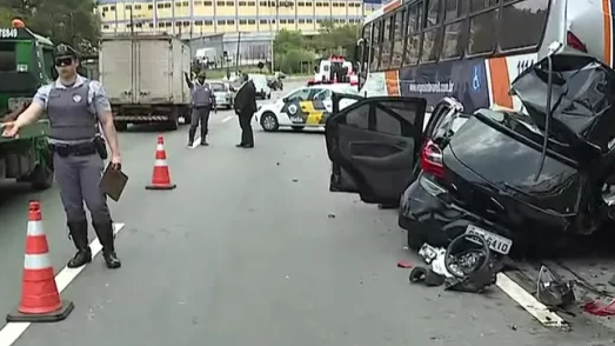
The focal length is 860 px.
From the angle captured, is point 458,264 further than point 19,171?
No

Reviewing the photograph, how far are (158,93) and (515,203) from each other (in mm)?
20478

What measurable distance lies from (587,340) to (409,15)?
1012 cm

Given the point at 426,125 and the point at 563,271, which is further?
the point at 426,125

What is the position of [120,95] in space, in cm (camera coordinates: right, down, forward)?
(-571, -235, 2650)

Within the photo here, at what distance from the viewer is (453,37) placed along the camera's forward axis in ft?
38.9

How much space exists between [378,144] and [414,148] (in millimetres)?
397

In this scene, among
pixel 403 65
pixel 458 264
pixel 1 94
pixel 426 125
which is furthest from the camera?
pixel 403 65

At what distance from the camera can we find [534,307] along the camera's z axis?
20.5ft

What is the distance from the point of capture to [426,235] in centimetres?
789

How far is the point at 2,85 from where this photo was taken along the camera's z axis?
39.3ft

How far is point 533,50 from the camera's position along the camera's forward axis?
8522 mm

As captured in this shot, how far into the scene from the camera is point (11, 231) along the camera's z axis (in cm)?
948

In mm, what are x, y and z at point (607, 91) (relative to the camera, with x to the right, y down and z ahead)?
(2493, -679, 7146)

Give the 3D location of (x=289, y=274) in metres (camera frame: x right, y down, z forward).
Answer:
(-0.15, 0.88, 7.45)

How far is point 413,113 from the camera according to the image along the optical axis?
942cm

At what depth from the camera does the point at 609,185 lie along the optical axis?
746cm

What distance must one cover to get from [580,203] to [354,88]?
68.4 feet

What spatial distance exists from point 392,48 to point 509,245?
957cm

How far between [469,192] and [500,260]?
65 cm

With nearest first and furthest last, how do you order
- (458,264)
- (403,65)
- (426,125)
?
1. (458,264)
2. (426,125)
3. (403,65)

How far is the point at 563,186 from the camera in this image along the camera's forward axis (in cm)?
722

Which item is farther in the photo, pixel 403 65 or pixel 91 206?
pixel 403 65
